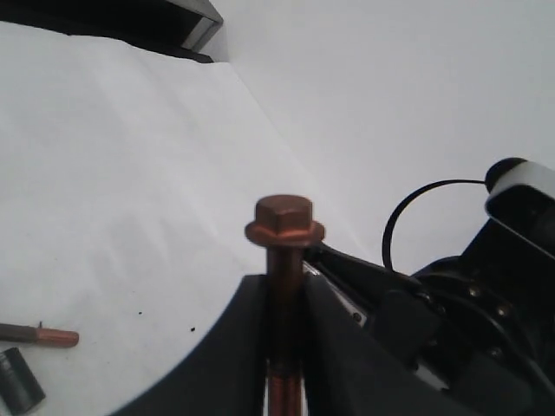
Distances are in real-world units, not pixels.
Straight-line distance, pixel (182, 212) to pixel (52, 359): 8.1in.
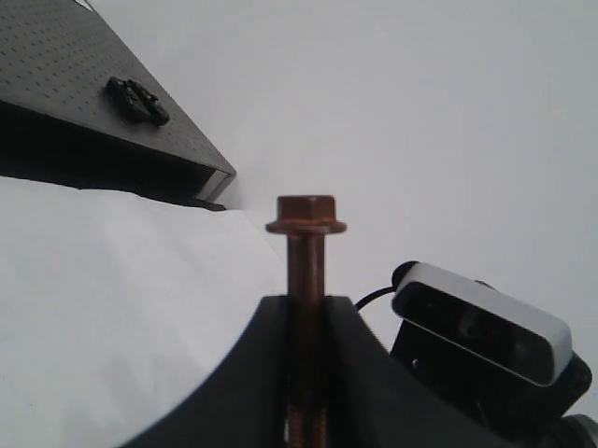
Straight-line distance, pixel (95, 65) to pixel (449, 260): 25.9in.
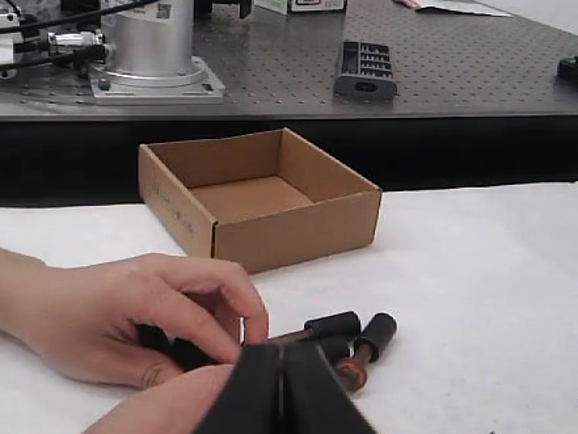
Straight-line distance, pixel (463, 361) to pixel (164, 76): 15.4in.
